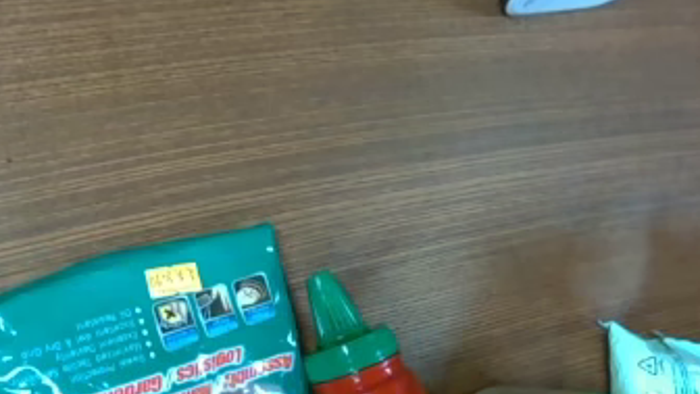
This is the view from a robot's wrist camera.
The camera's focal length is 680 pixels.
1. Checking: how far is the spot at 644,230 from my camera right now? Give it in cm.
41 centimetres.
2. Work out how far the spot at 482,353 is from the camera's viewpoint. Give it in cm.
35 centimetres.
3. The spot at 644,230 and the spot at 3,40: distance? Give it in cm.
35 centimetres.
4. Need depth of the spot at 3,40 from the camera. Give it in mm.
271 millimetres.
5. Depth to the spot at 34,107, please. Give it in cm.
27 centimetres.
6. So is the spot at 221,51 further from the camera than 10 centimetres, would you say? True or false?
True.
